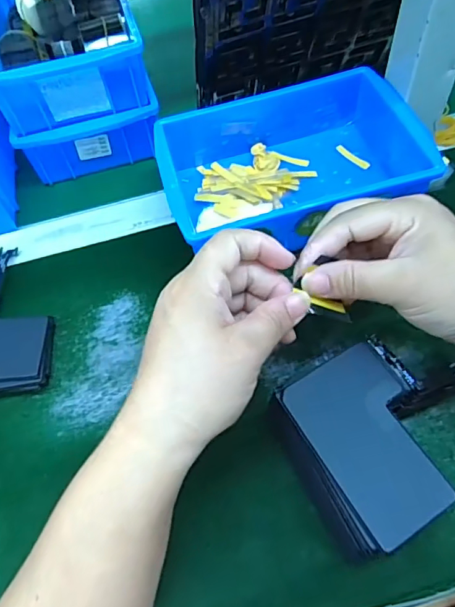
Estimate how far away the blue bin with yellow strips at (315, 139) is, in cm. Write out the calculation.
Edges: (167, 202), (432, 133)
Physical size ≈ 22.9 cm
Size in pixels = √((432 - 167)² + (202 - 133)²) = 274 px
Focal length ≈ 480 px
Distance = focal length × physical size / size in pixels = 480 × 22.9 / 274 = 40.1 cm
